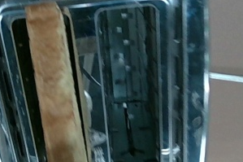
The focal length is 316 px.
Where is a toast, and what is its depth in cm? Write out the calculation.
Pixel: (57, 120)
Endpoints: (41, 112), (77, 107)
Span in the image = sqrt((77 - 41)**2 + (112 - 107)**2) = 36 px
True span ~ 2.0 cm
Distance = focal length * true span / span in the image = 316 * 2.0 / 36 = 17.6 cm
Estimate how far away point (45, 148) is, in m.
0.222
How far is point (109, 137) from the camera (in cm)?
21.8
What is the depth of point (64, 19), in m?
0.186
